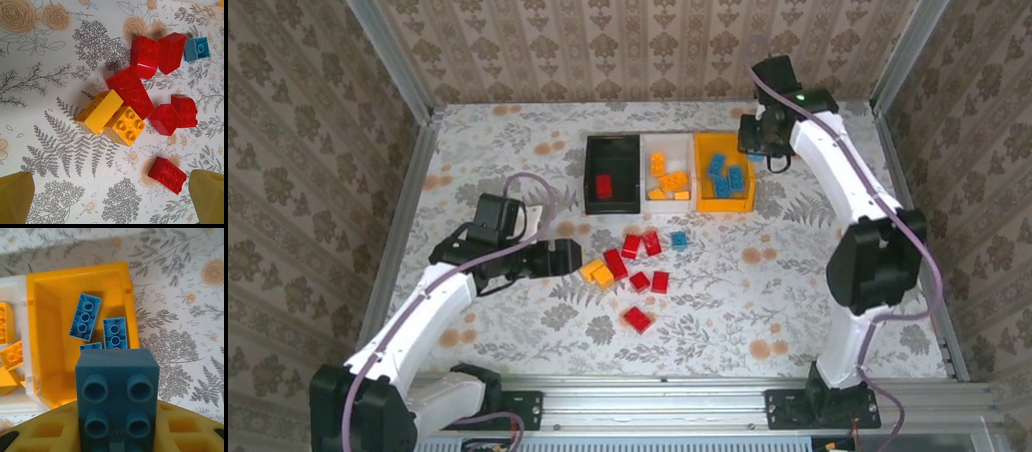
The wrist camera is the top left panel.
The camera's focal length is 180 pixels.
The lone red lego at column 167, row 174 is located 6.9 in from the end effector's fingertips.
